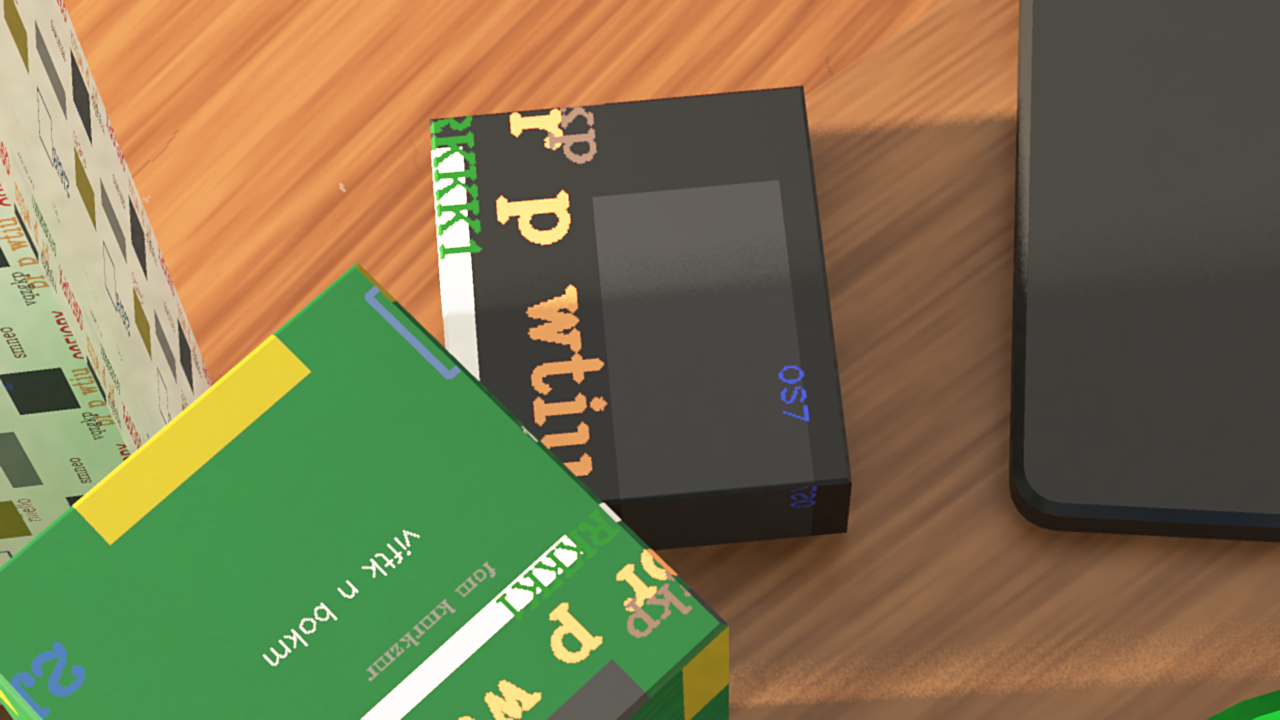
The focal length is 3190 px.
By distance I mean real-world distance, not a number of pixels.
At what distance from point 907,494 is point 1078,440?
35 mm

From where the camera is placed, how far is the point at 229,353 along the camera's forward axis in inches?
24.65

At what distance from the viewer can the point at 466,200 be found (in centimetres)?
60.6

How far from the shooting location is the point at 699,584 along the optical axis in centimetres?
60.5

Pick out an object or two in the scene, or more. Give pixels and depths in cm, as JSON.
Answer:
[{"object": "box", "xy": [654, 305], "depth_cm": 59.6}]

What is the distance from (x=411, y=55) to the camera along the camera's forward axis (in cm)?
65.1

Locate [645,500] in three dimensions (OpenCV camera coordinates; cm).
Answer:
(0.1, 2.6, 58.2)

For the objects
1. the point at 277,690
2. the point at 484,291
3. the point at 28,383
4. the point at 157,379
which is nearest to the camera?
the point at 277,690

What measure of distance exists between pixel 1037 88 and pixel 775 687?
0.430 feet

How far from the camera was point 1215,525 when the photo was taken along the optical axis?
59.7 centimetres

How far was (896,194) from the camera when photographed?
636mm

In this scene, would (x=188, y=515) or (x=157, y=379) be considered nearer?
(x=188, y=515)

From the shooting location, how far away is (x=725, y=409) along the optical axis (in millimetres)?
588

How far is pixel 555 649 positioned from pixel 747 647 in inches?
8.63

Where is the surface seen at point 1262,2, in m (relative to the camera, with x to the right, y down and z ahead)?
(0.124, -0.071, 0.637)

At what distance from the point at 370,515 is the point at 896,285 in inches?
9.98

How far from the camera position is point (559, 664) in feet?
1.256

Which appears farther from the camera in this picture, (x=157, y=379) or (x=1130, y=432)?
(x=1130, y=432)
